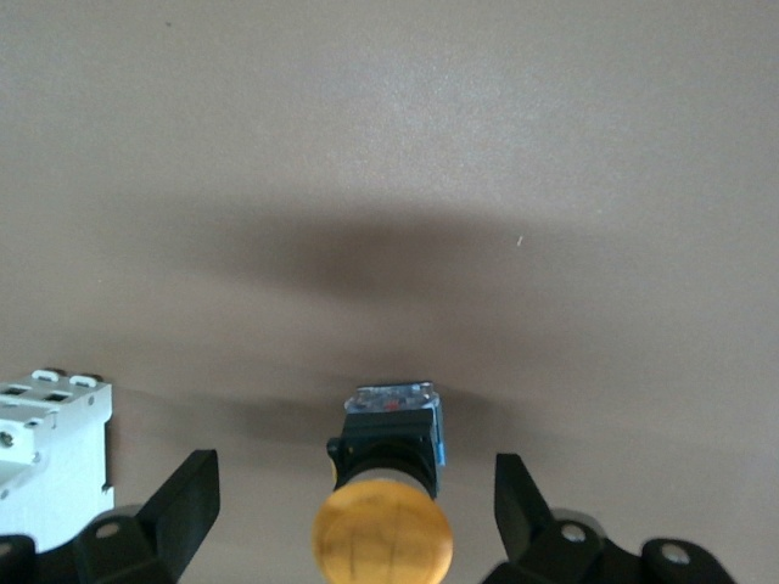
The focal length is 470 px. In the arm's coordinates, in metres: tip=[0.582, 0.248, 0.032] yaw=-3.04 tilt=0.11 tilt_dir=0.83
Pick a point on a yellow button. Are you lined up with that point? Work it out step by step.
Yellow button: at (381, 532)
Going straight down, the gripper lands at: (361, 465)
Offset right in the picture ≈ 0.011 m
Offset up in the picture ≈ 0.005 m (measured parallel to the ground, though from here the point appears below the landing spot)
Picture right, in the arm's axes = (cos(yaw), sin(yaw)) = (cos(-3.04), sin(-3.04)) = (-0.995, -0.101)
Picture up, in the arm's axes = (-sin(yaw), cos(yaw)) = (0.101, -0.995)
Move = offset right × picture right + offset up × picture up = 0.011 × (-0.995, -0.101) + 0.005 × (0.101, -0.995) = (-0.010, -0.006) m
New position = tip + move = (0.582, 0.248) + (-0.010, -0.006) = (0.572, 0.242) m
Length of the move = √((-0.010)² + (-0.006)²) = 0.012 m
Lined up (within 0.02 m)? 0.012 < 0.02, so yes
